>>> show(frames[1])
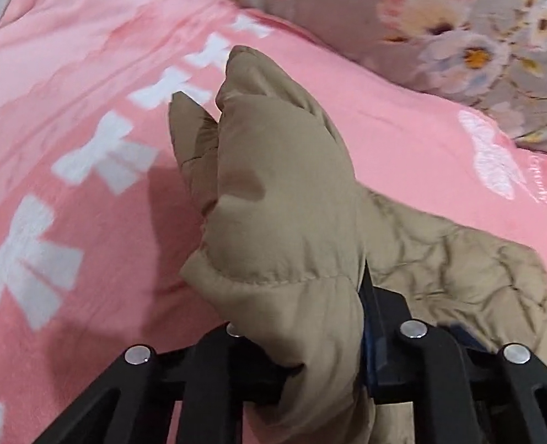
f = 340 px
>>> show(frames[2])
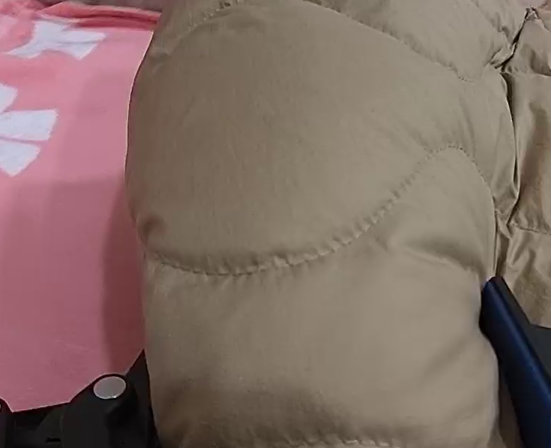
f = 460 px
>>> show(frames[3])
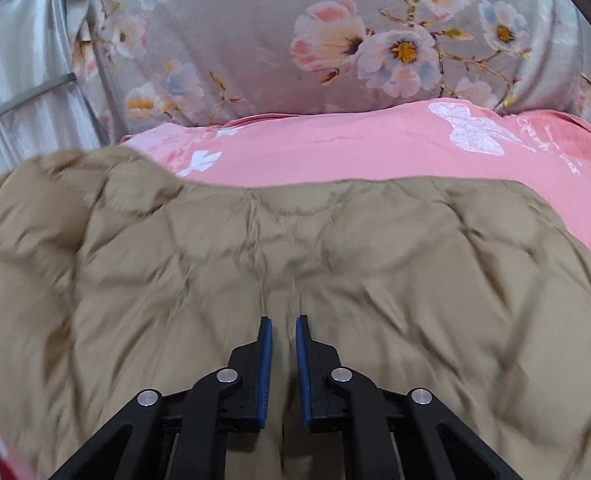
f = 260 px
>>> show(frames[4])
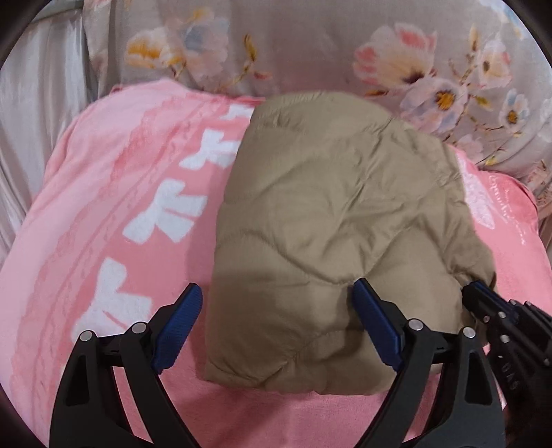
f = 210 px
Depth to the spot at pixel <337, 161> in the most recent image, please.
It's roughly 153 mm from the lens.
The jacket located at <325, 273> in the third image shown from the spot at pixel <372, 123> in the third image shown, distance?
I get 420 mm.
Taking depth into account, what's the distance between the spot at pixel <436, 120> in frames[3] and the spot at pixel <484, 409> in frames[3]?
About 565 mm, straight-line.
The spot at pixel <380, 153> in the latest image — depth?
The camera is 160 mm from the spot at pixel <380, 153> in the latest image.
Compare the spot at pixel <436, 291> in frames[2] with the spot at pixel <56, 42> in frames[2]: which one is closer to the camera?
Closer: the spot at pixel <436, 291> in frames[2]
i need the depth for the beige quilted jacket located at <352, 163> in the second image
It's 88 mm away.
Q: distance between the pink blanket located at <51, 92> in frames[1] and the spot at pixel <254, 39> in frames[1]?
Roughly 393 mm.
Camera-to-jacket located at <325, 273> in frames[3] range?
Depth: 155 mm.
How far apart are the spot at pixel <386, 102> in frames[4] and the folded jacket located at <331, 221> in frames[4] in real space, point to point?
roughly 441 mm
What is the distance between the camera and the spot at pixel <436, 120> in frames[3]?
Depth: 465 mm.
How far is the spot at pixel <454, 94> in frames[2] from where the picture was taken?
Maybe 106 mm.
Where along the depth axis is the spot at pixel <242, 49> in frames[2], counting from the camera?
The camera is 115 mm from the spot at pixel <242, 49> in frames[2].
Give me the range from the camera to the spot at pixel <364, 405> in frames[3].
The depth is 61 mm.
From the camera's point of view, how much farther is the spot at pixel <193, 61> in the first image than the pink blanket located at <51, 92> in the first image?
145 mm farther.
